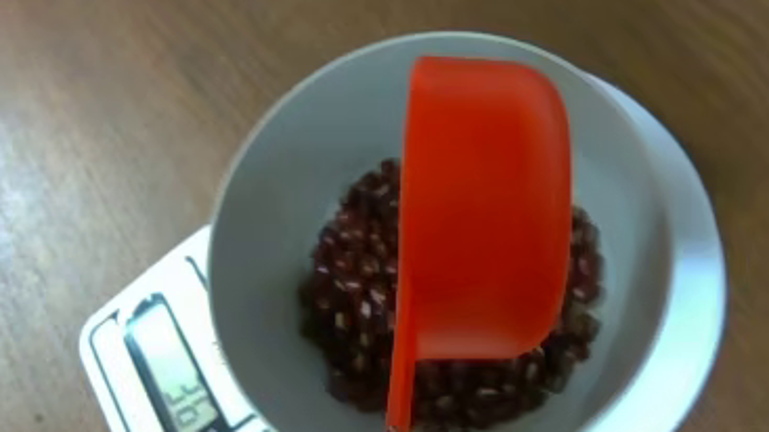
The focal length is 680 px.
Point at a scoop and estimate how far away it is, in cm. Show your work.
Position in the image: (487, 166)
Edges: (399, 249), (566, 259)
Size in the image = sqrt((566 - 399)**2 + (259 - 249)**2) = 167 px
Actual size ~ 2.8 cm
Distance from the camera = focal length * actual size / size in the image = 680 * 2.8 / 167 = 11.4 cm
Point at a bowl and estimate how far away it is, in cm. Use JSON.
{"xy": [323, 137], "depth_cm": 20.6}
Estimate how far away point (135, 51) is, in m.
0.32
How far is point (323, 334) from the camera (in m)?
0.21
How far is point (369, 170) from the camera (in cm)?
22.2
